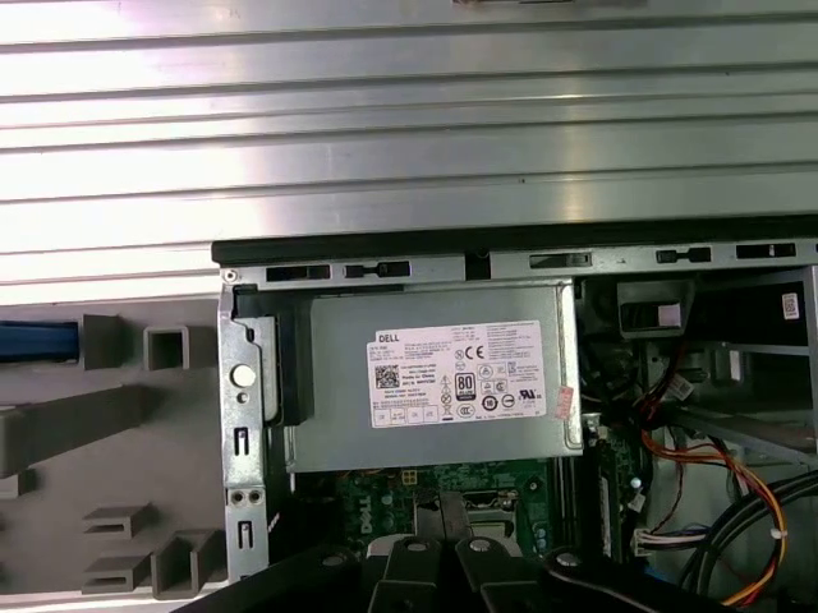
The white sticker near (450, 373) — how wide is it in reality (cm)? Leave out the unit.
4.3
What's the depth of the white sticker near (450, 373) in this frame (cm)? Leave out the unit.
22.2
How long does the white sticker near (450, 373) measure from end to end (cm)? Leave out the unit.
7.6
